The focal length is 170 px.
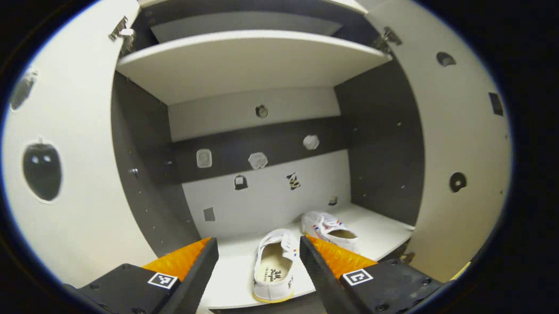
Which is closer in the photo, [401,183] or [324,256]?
[324,256]

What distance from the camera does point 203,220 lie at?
390mm

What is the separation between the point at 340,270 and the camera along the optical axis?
3.19 inches

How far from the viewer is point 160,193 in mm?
233

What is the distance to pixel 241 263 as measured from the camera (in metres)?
0.296

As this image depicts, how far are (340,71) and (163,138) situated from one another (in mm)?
440

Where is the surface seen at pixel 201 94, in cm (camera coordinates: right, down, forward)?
(-18.4, -17.4, 35.5)

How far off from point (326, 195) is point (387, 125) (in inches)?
11.52

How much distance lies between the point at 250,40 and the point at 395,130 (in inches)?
13.55

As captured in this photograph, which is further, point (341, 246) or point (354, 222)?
point (354, 222)

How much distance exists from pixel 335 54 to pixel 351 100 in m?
0.204

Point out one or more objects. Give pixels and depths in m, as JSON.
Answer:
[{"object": "cabinet shelf", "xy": [378, 232], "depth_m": 0.328}]

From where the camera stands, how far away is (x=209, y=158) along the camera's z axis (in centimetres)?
39.2

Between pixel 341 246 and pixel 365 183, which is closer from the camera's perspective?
pixel 341 246

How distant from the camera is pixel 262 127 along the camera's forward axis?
430mm

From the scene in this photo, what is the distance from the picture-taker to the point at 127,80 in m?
0.147

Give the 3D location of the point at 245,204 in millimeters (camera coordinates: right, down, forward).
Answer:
(-86, 144, 426)

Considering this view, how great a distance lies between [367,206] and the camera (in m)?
0.445
